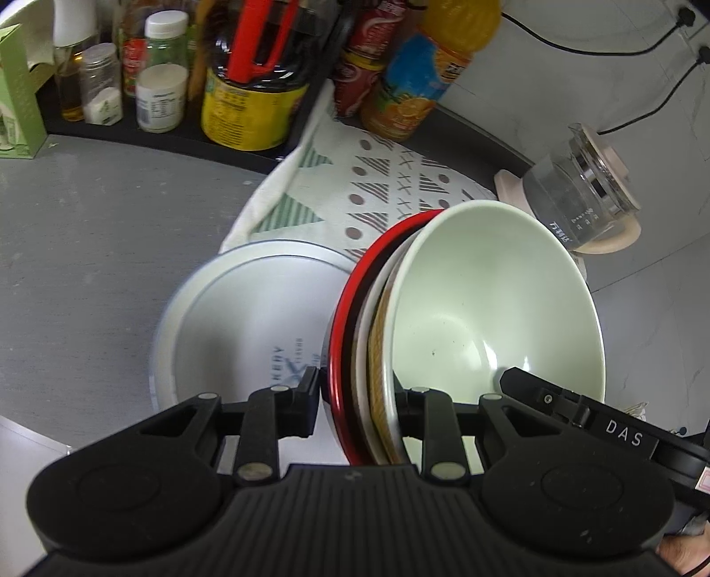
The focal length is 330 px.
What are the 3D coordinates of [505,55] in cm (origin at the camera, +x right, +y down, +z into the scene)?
(21.1, -32.7, 32.7)

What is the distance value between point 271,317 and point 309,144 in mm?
184

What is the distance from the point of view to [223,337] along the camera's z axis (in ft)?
0.71

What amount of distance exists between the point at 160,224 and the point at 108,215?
56 mm

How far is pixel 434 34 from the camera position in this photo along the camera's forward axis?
0.856ft

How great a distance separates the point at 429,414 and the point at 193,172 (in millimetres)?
305

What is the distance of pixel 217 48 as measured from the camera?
7.93 inches

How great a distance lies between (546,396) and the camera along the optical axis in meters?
0.16

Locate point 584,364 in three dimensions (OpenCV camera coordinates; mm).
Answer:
(139, 42, 158)

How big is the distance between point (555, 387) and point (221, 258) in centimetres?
22.8

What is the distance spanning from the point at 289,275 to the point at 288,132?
0.491ft

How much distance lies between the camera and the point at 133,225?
0.793 ft

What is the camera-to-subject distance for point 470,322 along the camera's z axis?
0.644 ft

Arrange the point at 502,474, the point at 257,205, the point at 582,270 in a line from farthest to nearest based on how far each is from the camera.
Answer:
the point at 582,270
the point at 257,205
the point at 502,474

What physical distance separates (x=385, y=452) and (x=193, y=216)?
0.846 feet

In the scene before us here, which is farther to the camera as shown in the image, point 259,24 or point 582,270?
point 582,270

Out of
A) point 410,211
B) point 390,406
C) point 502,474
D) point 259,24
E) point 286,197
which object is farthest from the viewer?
point 410,211

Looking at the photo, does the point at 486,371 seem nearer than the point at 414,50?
Yes

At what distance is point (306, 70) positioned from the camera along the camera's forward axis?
0.742ft

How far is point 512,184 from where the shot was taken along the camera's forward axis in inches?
18.08

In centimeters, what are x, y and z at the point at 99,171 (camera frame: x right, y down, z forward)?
(-25.1, -12.2, 24.0)

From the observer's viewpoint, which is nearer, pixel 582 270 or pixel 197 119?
pixel 197 119

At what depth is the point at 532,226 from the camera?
0.504 ft
